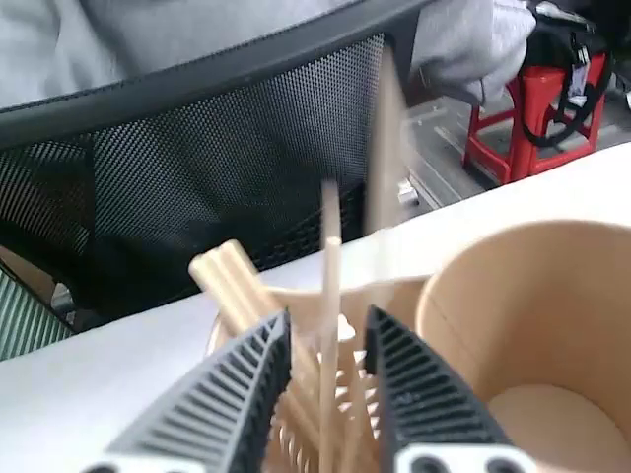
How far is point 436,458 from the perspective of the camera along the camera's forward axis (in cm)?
7.3

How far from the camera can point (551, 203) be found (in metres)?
0.40

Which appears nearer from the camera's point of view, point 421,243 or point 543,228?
point 543,228

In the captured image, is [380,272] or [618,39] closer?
[380,272]

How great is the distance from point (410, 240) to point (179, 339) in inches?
8.50

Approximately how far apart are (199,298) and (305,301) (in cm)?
24.1

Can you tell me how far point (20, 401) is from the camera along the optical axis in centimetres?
35.3

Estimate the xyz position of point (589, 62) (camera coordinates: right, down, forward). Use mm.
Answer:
(754, -481, 1229)

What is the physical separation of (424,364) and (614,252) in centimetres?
8.1

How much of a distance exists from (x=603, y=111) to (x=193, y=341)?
197.8cm

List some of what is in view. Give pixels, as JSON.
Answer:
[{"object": "blurred stick", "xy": [387, 147]}]

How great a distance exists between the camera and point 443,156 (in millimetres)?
1758

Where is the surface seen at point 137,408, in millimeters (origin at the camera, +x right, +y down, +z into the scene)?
(-131, 126, 330)

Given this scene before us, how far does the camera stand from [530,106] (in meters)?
1.32

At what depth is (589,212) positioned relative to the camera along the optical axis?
0.38 metres

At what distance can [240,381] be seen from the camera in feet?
0.32

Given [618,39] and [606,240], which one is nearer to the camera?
[606,240]

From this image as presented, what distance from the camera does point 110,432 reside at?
32.0 centimetres
